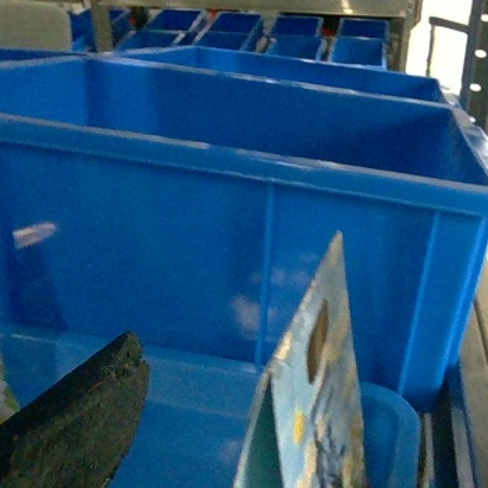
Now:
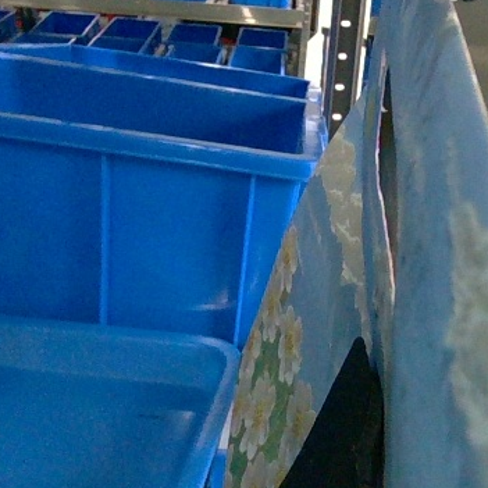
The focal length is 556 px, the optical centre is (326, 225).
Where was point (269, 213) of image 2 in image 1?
[448, 251]
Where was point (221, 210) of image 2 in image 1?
[395, 247]
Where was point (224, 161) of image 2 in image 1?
[402, 194]
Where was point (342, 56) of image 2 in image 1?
[481, 53]
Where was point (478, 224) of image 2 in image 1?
out of view
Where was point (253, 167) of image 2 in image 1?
[437, 202]
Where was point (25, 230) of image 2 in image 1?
[184, 261]
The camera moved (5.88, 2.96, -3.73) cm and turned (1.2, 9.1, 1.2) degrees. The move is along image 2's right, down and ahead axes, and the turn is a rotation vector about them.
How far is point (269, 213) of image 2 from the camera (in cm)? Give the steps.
In image 1: (448, 251)
Lens distortion: small
Corrected for the turn = (448, 251) rotated by (-1.2, -9.1, -1.2) degrees = (359, 260)
Shift in x = 359 − 269 = 90 px
Pixels from centre = 359 − 326 = 33 px
Depth = (focal length × move right − pixels from centre × move ahead) ÷ shift = (556 × 5.88 − 33 × (-3.73)) ÷ 90 = (3269.28 − (-123.09)) ÷ 90 = 3392.37 ÷ 90 = 37.7 cm
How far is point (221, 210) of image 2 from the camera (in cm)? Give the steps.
In image 1: (395, 247)
Lens distortion: small
Corrected for the turn = (395, 247) rotated by (-1.2, -9.1, -1.2) degrees = (307, 258)
Shift in x = 307 − 221 = 86 px
Pixels from centre = 307 − 326 = -19 px
Depth = (focal length × move right − pixels from centre × move ahead) ÷ shift = (556 × 5.88 − (-19) × (-3.73)) ÷ 86 = (3269.28 − 70.87) ÷ 86 = 3198.41 ÷ 86 = 37.2 cm
